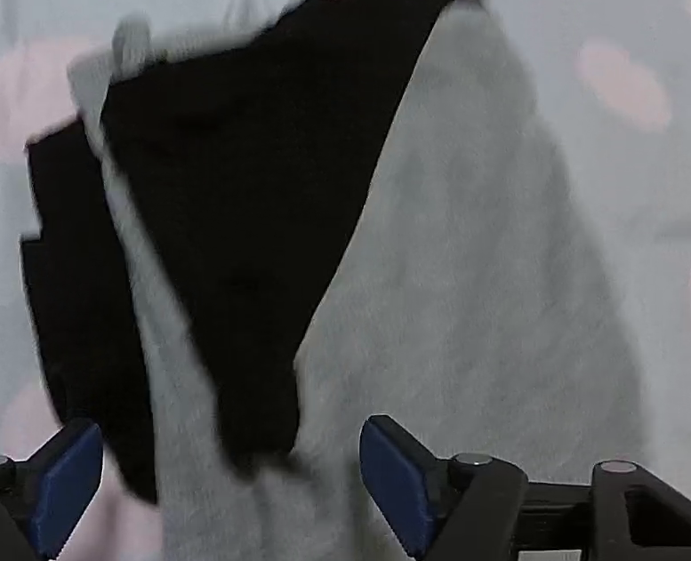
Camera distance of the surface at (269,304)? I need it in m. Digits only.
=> 0.20
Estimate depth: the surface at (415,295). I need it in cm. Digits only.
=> 22
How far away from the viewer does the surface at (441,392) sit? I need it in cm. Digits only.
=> 22
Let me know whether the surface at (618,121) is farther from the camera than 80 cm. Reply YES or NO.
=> NO.
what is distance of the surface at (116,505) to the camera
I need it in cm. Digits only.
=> 19
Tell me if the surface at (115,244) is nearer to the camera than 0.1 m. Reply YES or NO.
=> NO.
